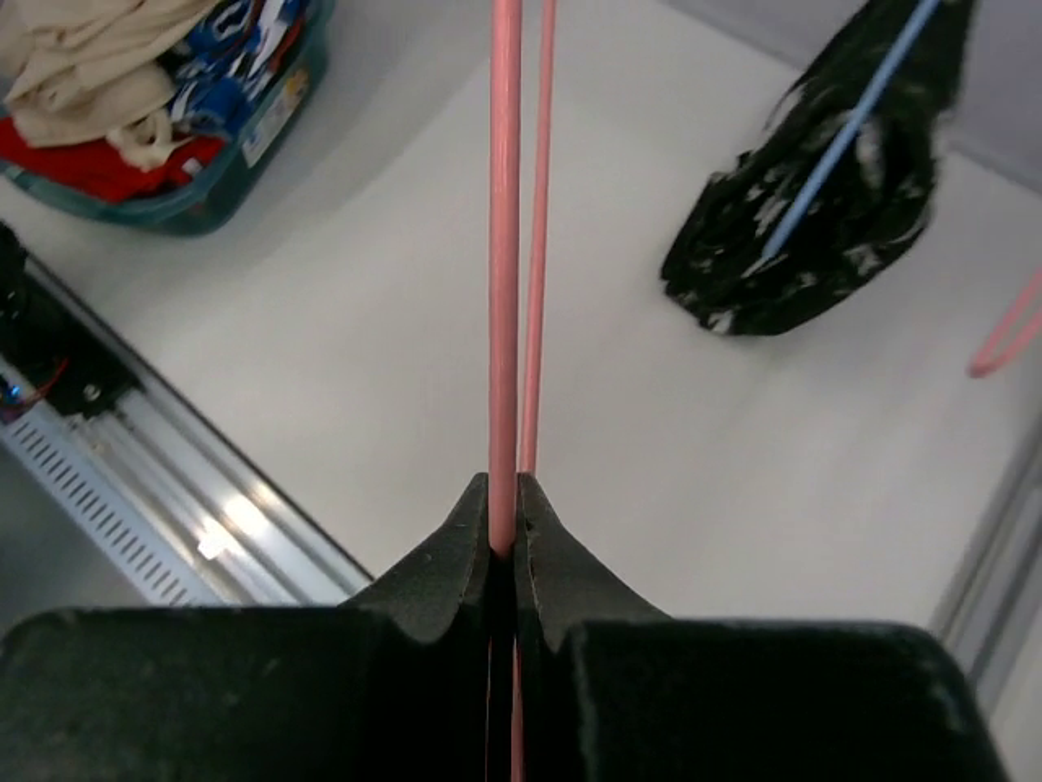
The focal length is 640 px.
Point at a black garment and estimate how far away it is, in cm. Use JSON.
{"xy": [870, 212], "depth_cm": 33.6}
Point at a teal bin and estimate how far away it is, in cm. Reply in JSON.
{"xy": [201, 207], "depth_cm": 60.7}
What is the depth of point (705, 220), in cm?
45.6
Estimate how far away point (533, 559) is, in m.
0.093
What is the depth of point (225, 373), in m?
0.593
